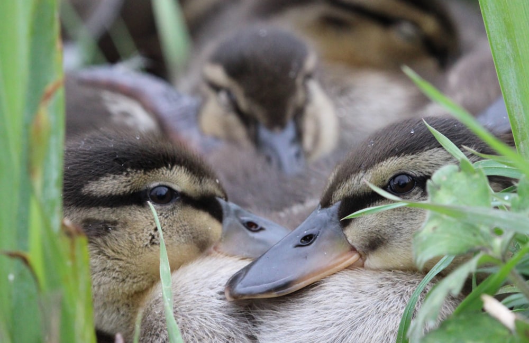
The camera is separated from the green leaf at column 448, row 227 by 222 millimetres.
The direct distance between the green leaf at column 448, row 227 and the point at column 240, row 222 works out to 95 millimetres.
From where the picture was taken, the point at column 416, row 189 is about 274 millimetres away.
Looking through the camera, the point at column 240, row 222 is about 306 millimetres away.
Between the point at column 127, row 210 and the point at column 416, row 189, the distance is 74 millimetres.
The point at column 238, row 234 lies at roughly 304 millimetres from the camera.
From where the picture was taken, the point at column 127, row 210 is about 285 millimetres away.
